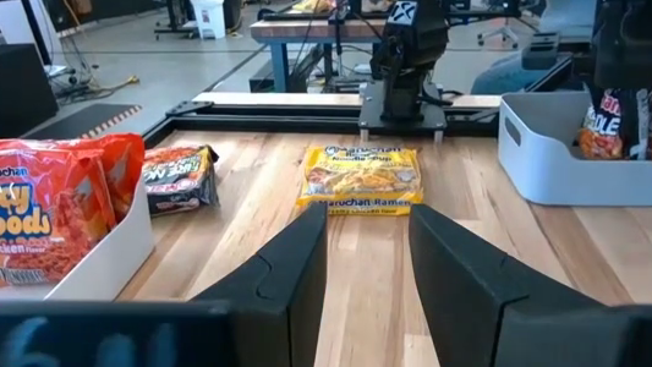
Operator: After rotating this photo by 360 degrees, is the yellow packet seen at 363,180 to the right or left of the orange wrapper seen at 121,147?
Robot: right
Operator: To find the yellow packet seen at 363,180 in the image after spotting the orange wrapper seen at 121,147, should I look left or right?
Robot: right
